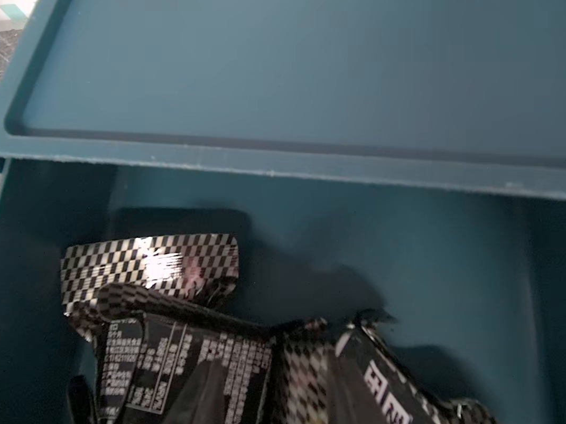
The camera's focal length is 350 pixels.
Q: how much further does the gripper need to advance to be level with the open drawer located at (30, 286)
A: Approx. 1.3 inches.
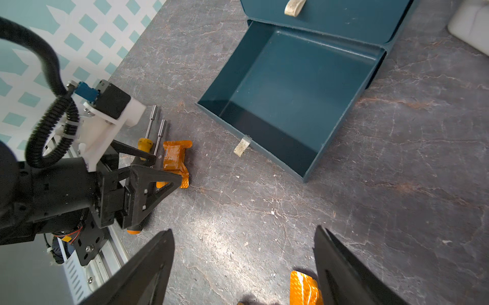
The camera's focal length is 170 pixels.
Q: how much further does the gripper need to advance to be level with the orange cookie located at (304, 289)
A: Approx. 1.7 inches.
